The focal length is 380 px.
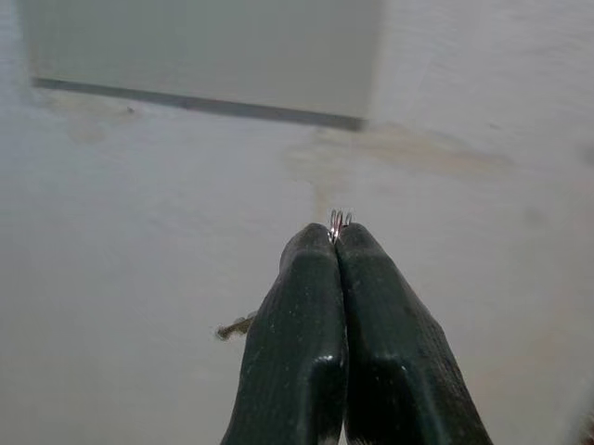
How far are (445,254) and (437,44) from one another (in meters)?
0.192

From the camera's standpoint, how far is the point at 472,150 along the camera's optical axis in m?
0.335

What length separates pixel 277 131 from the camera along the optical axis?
364 mm

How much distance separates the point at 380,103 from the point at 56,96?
0.343 m

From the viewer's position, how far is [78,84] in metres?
0.395

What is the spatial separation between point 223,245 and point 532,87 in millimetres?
330

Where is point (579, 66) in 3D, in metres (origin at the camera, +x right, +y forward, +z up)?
(0.222, 0.297, 0.120)

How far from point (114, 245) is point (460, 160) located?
0.398 metres

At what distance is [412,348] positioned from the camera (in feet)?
0.193

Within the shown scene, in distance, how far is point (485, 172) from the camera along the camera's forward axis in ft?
1.111

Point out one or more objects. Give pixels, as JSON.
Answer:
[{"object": "key ring", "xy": [341, 220]}]

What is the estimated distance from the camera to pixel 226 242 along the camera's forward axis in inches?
16.53

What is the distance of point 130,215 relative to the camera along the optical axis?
43.8 centimetres

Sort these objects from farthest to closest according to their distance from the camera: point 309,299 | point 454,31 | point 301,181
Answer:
point 301,181 > point 454,31 > point 309,299

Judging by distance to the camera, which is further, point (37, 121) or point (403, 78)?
point (37, 121)

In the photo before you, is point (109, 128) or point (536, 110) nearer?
point (536, 110)

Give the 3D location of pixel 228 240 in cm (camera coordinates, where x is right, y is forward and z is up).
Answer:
(-7.7, 41.9, -2.5)

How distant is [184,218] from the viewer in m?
0.423
